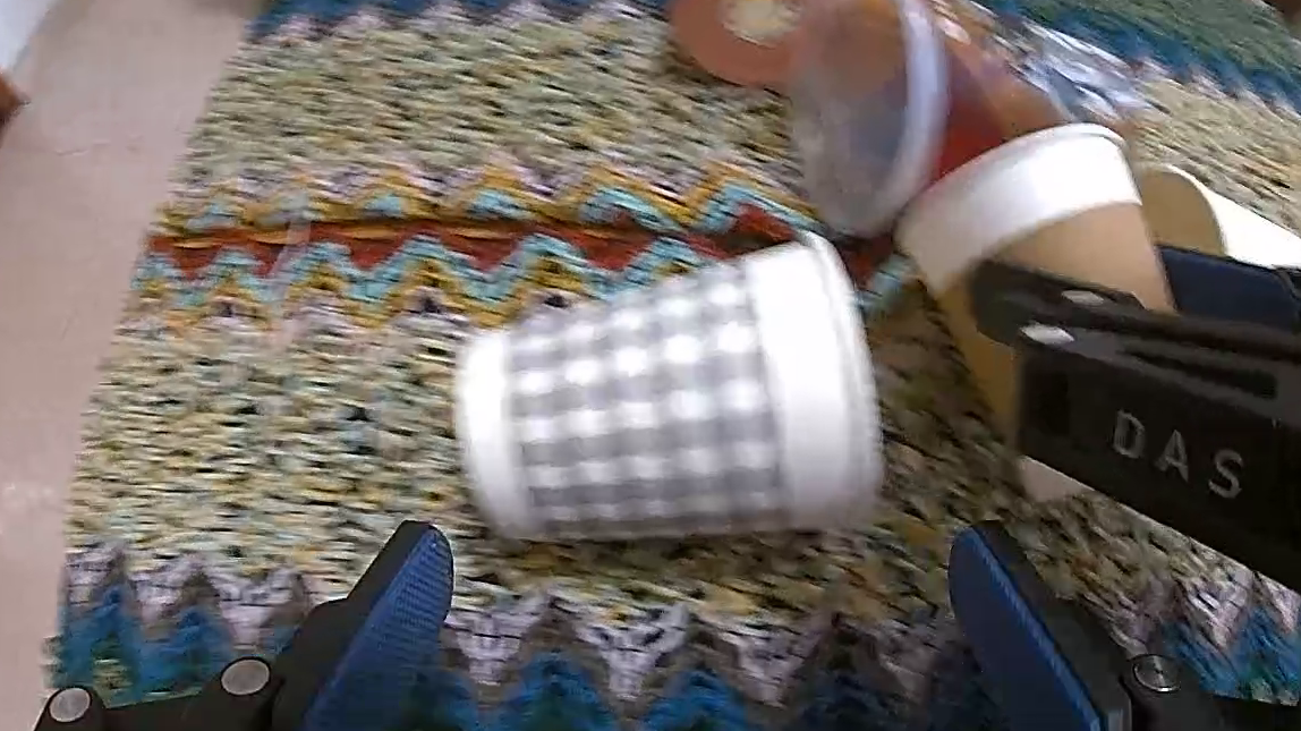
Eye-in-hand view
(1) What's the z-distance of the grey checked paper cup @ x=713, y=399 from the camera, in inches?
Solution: Somewhere near 5.3 in.
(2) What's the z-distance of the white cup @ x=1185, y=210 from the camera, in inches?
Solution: Somewhere near 6.7 in.
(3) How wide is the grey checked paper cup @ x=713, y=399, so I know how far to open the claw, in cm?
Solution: Roughly 5.4 cm.
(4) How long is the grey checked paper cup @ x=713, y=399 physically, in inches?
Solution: Roughly 3.4 in.
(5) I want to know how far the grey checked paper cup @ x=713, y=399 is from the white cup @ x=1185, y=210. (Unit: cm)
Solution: Just about 15.7 cm.
